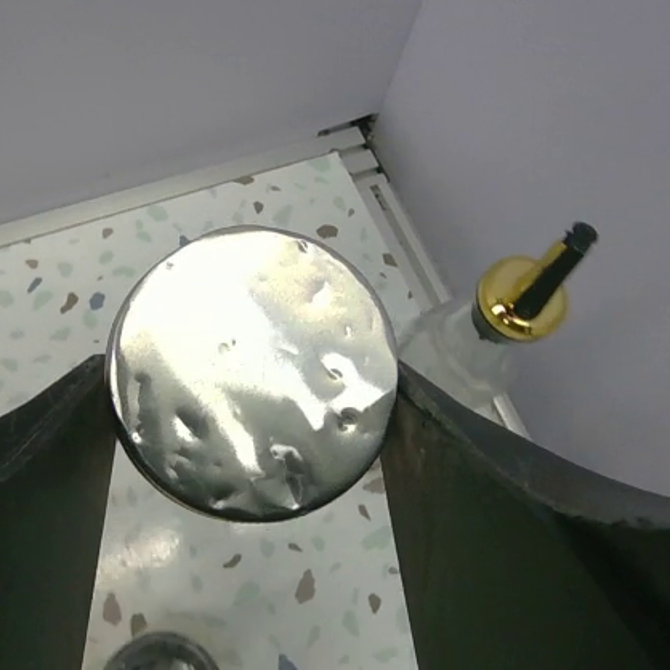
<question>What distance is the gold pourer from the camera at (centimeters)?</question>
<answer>24.0 centimeters</answer>
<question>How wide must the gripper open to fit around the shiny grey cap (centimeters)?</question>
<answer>5.4 centimeters</answer>
